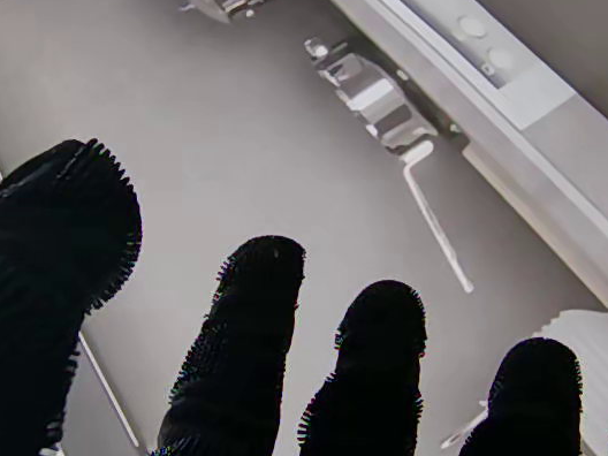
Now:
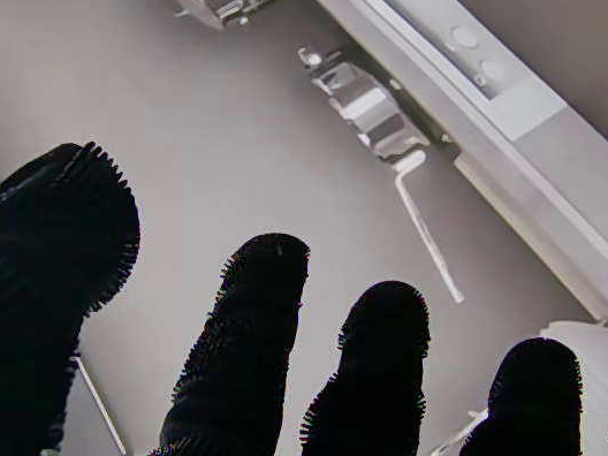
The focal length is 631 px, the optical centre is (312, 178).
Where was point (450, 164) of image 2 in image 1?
[459, 154]
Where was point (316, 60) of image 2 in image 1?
[322, 52]
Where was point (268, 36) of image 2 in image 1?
[275, 28]
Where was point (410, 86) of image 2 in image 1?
[417, 77]
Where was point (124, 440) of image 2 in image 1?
[137, 431]
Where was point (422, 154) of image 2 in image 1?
[430, 145]
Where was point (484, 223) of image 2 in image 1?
[493, 213]
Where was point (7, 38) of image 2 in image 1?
[14, 35]
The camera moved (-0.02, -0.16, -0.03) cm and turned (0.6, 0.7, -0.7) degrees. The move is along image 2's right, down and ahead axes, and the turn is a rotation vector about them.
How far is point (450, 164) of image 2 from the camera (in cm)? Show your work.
Match in image 1: (459, 154)
Lens distortion: small
Corrected for the turn = (459, 154) rotated by (-0.6, -0.7, 0.7) degrees = (451, 162)
Shift in y = 162 - 164 = -2 px, too small to triangulate
Depth ≈ 50.7 cm
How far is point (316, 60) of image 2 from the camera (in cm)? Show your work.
Match in image 1: (322, 52)
Lens distortion: small
Corrected for the turn = (322, 52) rotated by (-0.6, -0.7, 0.7) degrees = (316, 59)
Shift in y = 59 - 60 = -1 px, too small to triangulate
Depth ≈ 56.8 cm
